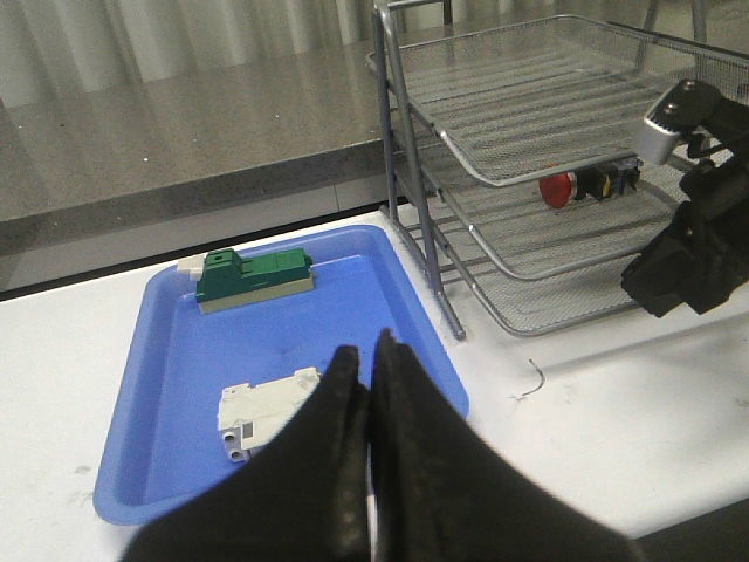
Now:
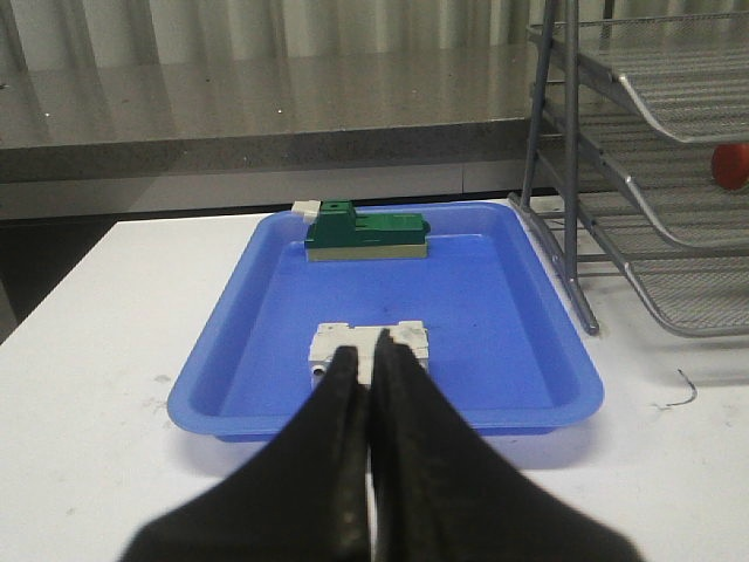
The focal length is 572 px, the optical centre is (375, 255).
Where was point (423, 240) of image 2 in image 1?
[307, 274]
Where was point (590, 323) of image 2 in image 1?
[457, 330]
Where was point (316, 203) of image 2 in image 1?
[200, 258]
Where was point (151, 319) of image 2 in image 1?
[57, 407]
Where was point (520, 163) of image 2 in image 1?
[384, 177]
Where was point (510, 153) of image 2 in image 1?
[374, 170]
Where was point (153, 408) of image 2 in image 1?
[81, 501]
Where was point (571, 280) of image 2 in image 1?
[439, 292]
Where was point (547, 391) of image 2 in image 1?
hidden
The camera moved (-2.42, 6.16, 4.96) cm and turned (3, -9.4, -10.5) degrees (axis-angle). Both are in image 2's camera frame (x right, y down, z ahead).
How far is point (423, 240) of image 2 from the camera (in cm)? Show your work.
Match in image 1: (307, 274)
Lens distortion: small
With the camera's turn undone = (307, 274) rotated by (-3, 9.4, 10.5) degrees = (396, 300)
Disparity in y = 300 - 240 = 60 px
Pixels from centre = 300 - 255 = 45 px
Depth = (focal length * move down - pixels from centre * move ahead) / disparity = (572 * 6.16 - 45 * 4.96) / 60 = (3523.52 - 223.2) / 60 = 3300.32 / 60 = 55.0 cm
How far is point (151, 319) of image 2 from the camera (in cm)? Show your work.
Match in image 1: (57, 407)
Lens distortion: small
With the camera's turn undone = (57, 407) rotated by (-3, 9.4, 10.5) degrees = (144, 378)
Disparity in y = 378 - 319 = 59 px
Pixels from centre = 378 - 255 = 123 px
Depth = (focal length * move down - pixels from centre * move ahead) / disparity = (572 * 6.16 - 123 * 4.96) / 59 = (3523.52 - 610.08) / 59 = 2913.44 / 59 = 49.4 cm
